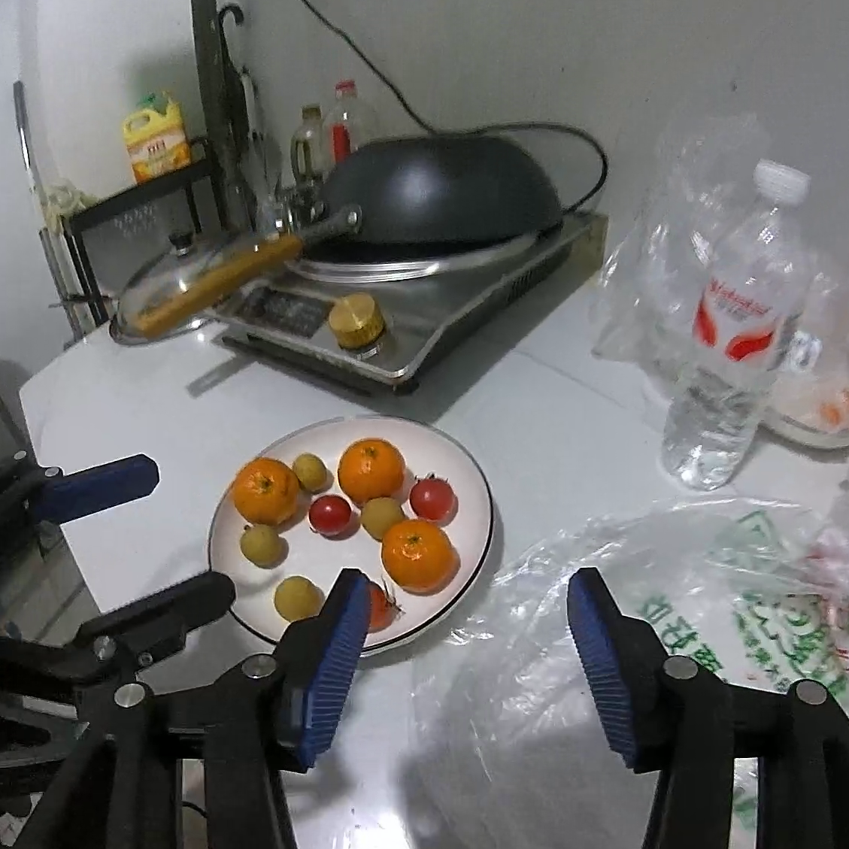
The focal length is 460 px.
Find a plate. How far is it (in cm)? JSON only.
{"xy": [314, 556], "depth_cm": 27.3}
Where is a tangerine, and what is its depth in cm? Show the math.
Location: (372, 464)
Endpoints: (338, 479), (403, 459)
Apparent span = √((403 − 338)² + (479 − 459)²) = 68 px
Real span ≈ 4.3 cm
Depth = focal length × real span ÷ apparent span = 460 × 4.3 ÷ 68 = 29.1 cm
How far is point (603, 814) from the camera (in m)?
0.165
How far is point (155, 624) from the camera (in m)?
0.104
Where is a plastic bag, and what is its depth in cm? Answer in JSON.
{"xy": [523, 777], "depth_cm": 18.2}
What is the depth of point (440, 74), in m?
0.540
